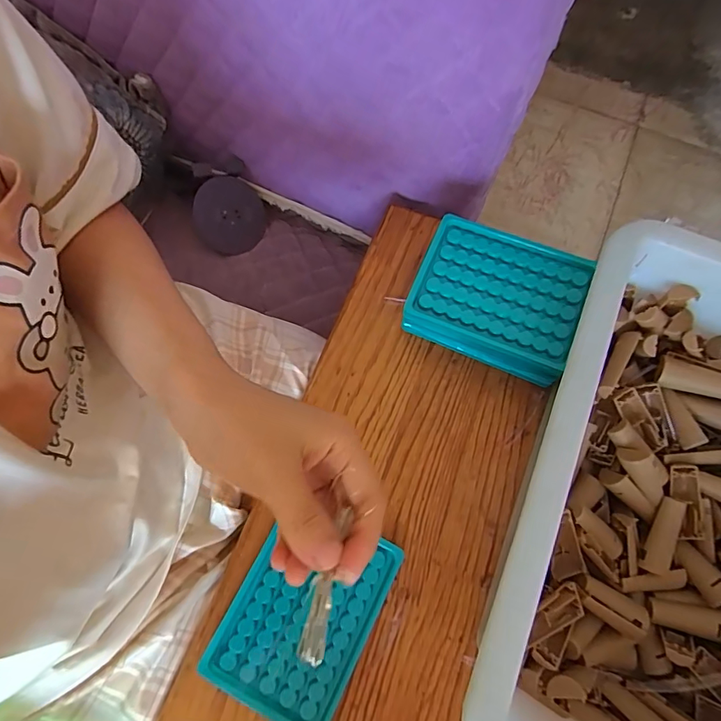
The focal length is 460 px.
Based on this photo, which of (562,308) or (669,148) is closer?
(562,308)

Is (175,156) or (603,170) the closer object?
(175,156)

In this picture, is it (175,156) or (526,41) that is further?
(175,156)

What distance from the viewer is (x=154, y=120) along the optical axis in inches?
18.56

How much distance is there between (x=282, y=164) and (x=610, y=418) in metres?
0.393

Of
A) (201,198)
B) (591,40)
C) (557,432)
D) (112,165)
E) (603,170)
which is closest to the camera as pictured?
(557,432)

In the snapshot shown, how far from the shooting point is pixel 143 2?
0.386m

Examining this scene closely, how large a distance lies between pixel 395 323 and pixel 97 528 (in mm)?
260

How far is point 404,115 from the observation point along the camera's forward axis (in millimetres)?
376

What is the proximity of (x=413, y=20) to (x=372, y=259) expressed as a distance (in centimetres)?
17.6

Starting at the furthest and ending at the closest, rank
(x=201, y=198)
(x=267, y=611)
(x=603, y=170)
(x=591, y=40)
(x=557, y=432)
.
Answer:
(x=591, y=40) > (x=603, y=170) > (x=201, y=198) > (x=267, y=611) > (x=557, y=432)

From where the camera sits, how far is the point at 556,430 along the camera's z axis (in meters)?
0.244

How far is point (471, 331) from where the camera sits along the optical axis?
0.348 meters

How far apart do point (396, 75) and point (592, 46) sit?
3.832ft

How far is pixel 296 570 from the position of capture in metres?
0.200

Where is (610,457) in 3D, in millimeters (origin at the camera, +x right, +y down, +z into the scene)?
(169, 65, 308)

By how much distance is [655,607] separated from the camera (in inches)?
11.68

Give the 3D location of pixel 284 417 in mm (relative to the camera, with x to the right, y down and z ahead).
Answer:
(-35, 26, 209)

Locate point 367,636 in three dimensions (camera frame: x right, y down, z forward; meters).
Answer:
(0.005, 0.193, 0.319)

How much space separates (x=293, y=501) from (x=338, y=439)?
0.035m

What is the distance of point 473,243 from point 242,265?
0.872 ft

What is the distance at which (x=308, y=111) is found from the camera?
0.410 m

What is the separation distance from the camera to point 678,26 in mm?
1125
